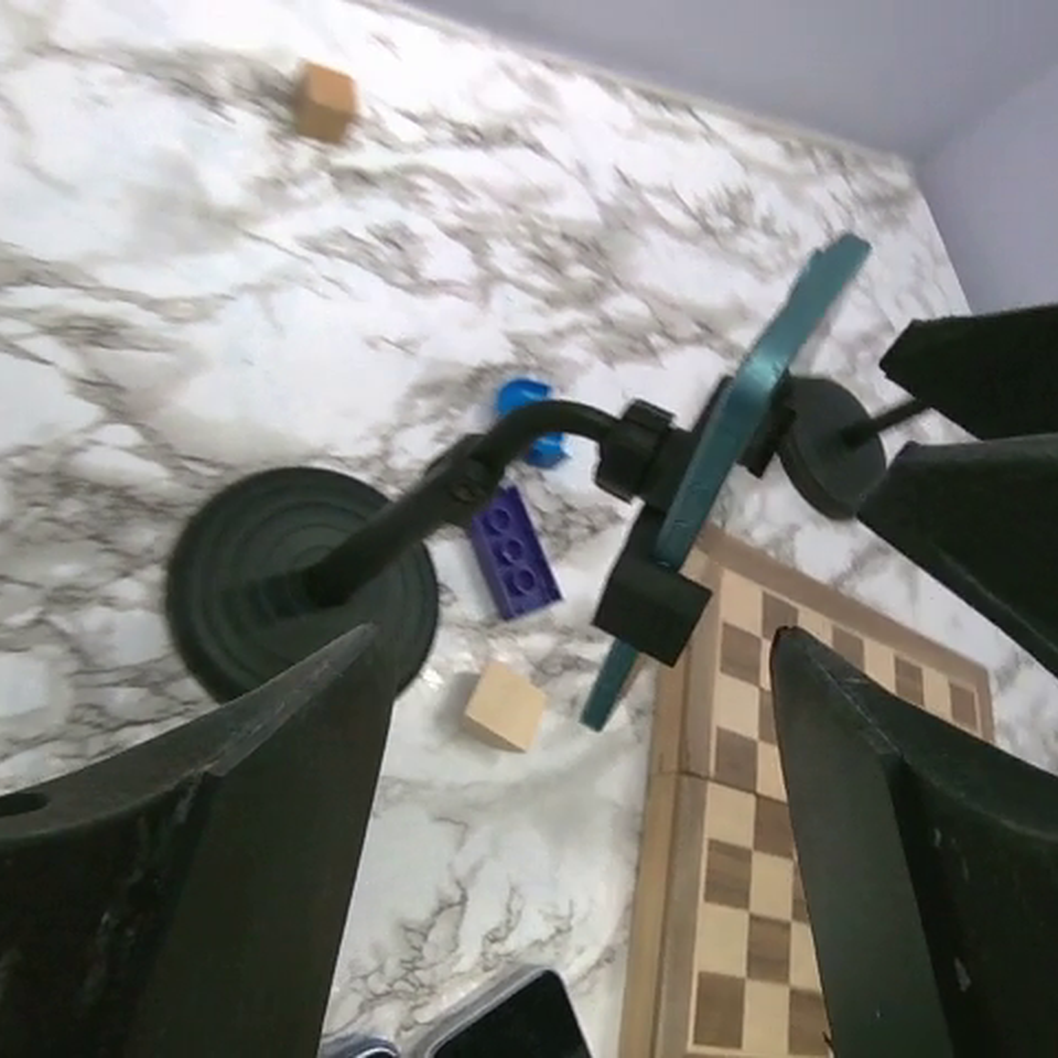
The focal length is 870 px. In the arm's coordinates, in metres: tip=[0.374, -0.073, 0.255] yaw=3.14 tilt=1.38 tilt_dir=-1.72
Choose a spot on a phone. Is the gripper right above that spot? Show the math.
Phone: at (521, 1015)
Going straight down, the gripper lands at: (224, 817)
Error right in the image ≈ 0.127 m
Error up in the image ≈ -0.069 m
Image right, in the arm's axes = (cos(yaw), sin(yaw)) = (cos(3.14), sin(3.14)) = (-1.000, 0.002)
Image up, in the arm's axes = (-sin(yaw), cos(yaw)) = (-0.002, -1.000)
Move = error right × image right + error up × image up = 0.127 × (-1.000, 0.002) + (-0.069) × (-0.002, -1.000) = (-0.127, 0.069) m
Goal = tip + move = (0.374, -0.073) + (-0.127, 0.069) = (0.247, -0.004) m
Distance to move = √((-0.127)² + 0.069²) = 0.145 m
Lined up (within 0.02 m)? 0.145 ≥ 0.02, so no
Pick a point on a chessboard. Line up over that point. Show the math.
Chessboard: at (724, 964)
Going straight down, the gripper lands at: (224, 817)
Error right in the image ≈ 0.229 m
Error up in the image ≈ -0.050 m
Image right, in the arm's axes = (cos(yaw), sin(yaw)) = (cos(3.14), sin(3.14)) = (-1.000, 0.002)
Image up, in the arm's axes = (-sin(yaw), cos(yaw)) = (-0.002, -1.000)
Move = error right × image right + error up × image up = 0.229 × (-1.000, 0.002) + (-0.050) × (-0.002, -1.000) = (-0.229, 0.050) m
Goal = tip + move = (0.374, -0.073) + (-0.229, 0.050) = (0.145, -0.023) m
Distance to move = √((-0.229)² + 0.050²) = 0.234 m
Lined up before the move (within 0.02 m)? 0.234 ≥ 0.02, so no
